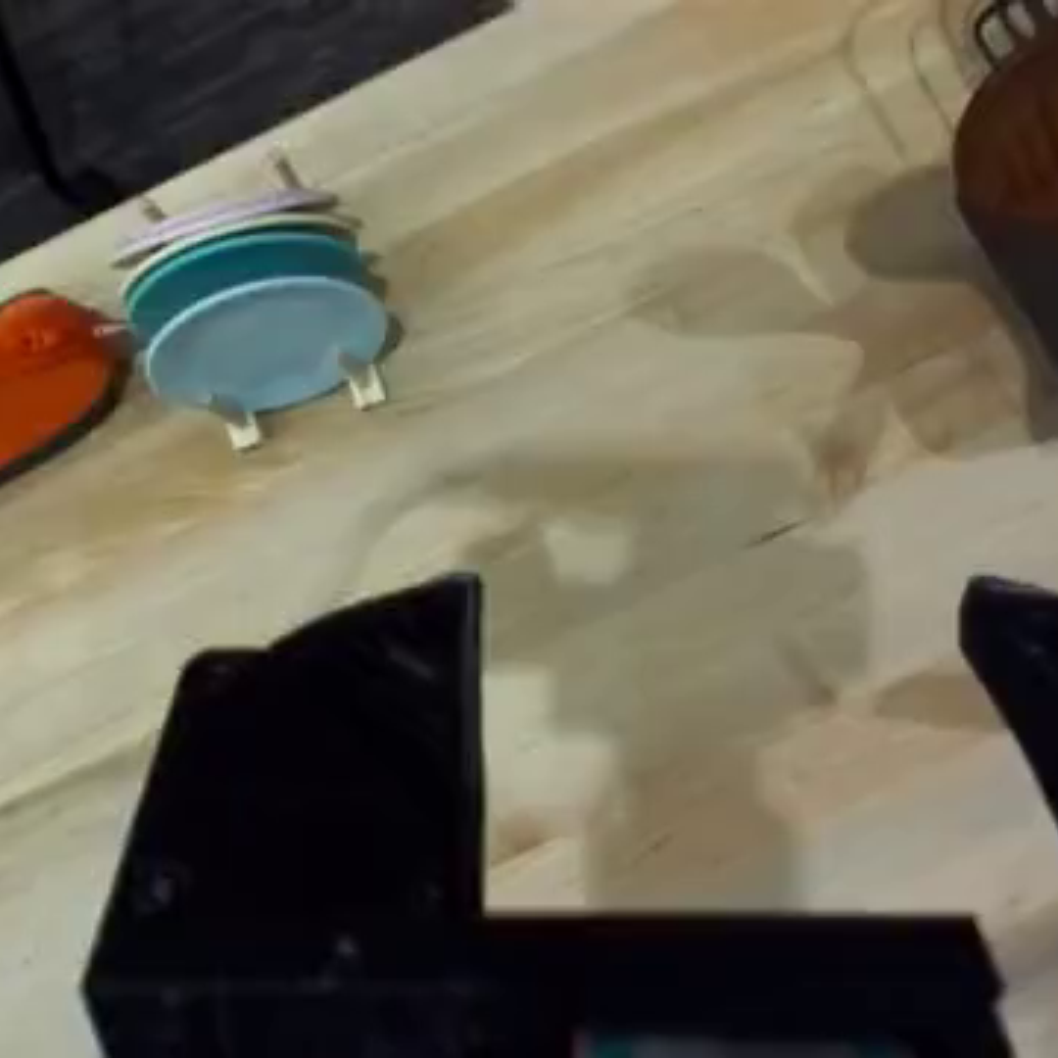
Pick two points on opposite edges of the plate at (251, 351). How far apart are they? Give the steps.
Real size ~ 11.4 cm
Opposite edges: (147, 375), (386, 315)
Size in pixels = sqrt((386 - 147)**2 + (375 - 315)**2) = 246 px
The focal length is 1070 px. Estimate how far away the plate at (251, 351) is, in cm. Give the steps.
Distance = focal length * real size / size in pixels = 1070 * 11.4 / 246 = 49.6 cm
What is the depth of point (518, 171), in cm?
57.6
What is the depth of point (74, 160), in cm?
156.5
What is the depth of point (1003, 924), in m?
0.520
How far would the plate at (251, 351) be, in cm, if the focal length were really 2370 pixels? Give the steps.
Distance = focal length * real size / size in pixels = 2370 * 11.4 / 246 = 109.8 cm
